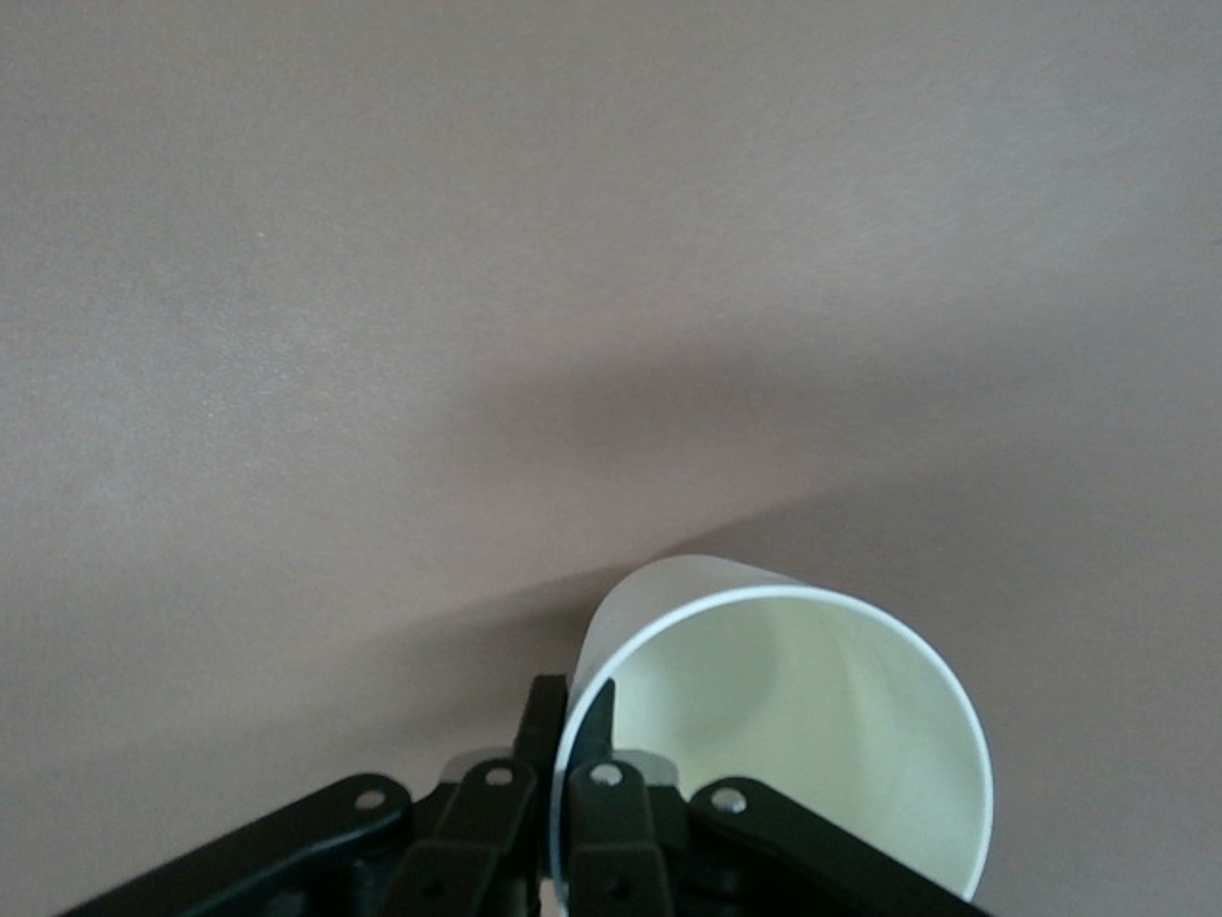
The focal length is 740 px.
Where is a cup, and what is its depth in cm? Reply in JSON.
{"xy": [766, 677], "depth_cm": 20.1}
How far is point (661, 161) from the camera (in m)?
0.21
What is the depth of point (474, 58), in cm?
20.0
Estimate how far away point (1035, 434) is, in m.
0.23
